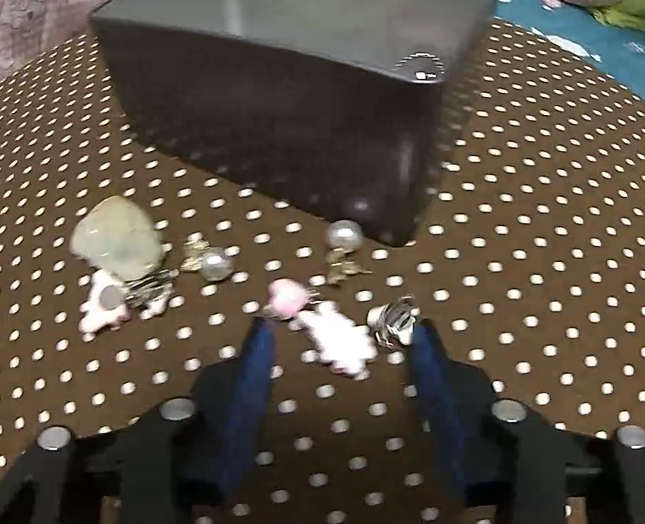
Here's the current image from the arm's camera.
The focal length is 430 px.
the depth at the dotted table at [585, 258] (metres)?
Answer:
~0.14 m
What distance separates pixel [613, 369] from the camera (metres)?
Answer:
~0.12 m
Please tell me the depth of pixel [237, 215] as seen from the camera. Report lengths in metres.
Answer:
~0.16 m
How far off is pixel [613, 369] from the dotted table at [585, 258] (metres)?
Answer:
~0.05 m
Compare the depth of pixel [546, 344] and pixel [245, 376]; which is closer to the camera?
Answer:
pixel [245, 376]
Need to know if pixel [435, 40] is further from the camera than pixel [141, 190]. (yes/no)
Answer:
no
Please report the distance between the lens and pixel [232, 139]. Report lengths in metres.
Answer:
~0.15 m
